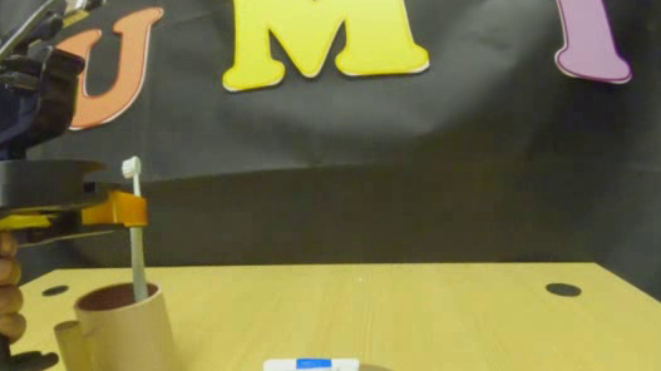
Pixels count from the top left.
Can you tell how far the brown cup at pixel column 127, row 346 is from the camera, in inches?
approx. 10.1 inches
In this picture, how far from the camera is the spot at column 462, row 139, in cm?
approx. 62.5 centimeters
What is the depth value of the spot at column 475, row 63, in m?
approx. 0.613 meters
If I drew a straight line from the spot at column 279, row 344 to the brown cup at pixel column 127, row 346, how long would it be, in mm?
approx. 172 millimeters
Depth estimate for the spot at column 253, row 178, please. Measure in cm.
approx. 68.7 centimeters
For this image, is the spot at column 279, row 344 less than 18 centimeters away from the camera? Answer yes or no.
no
